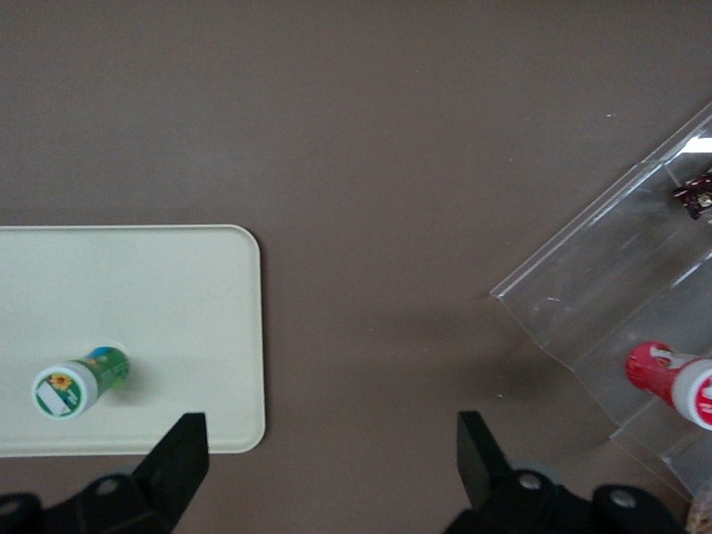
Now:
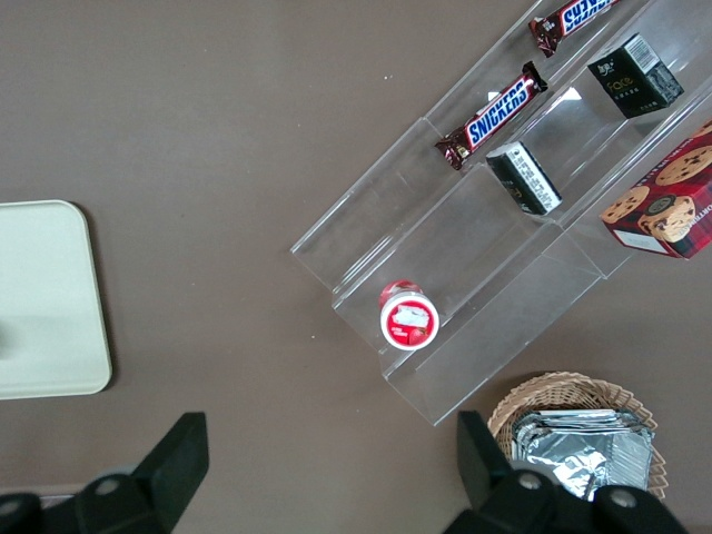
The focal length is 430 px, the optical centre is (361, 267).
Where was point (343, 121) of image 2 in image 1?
[558, 159]
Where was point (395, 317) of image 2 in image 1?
[705, 392]
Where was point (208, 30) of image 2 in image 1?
[422, 50]
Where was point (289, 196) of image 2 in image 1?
[492, 236]
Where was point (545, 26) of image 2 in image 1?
out of view
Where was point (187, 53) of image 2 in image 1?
[396, 73]
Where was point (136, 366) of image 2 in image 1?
[291, 421]
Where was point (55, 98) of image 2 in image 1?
[241, 111]
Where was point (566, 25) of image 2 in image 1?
out of view
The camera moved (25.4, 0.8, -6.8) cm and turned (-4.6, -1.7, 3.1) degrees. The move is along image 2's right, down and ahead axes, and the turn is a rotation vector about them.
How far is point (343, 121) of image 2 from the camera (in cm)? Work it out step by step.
Same point in image 1: (558, 159)
Lens distortion: small
Corrected for the turn = (558, 159) rotated by (4.6, 1.7, -3.1) degrees = (571, 108)
Disparity in x = 571 - 343 = 228 px
Pixels from centre = 571 - 361 = 210 px
Depth = (focal length * move right - pixels from centre * move ahead) / disparity = (430 * 25.4 - 210 * (-6.8)) / 228 = (10922 - (-1428)) / 228 = 12350 / 228 = 54.2 cm
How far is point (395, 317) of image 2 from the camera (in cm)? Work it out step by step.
Same point in image 1: (705, 392)
Lens distortion: small
Corrected for the turn = (705, 392) rotated by (4.6, 1.7, -3.1) degrees = (725, 339)
Disparity in x = 725 - 395 = 330 px
Pixels from centre = 725 - 361 = 364 px
Depth = (focal length * move right - pixels from centre * move ahead) / disparity = (430 * 25.4 - 364 * (-6.8)) / 330 = (10922 - (-2475.2)) / 330 = 13397.2 / 330 = 40.6 cm
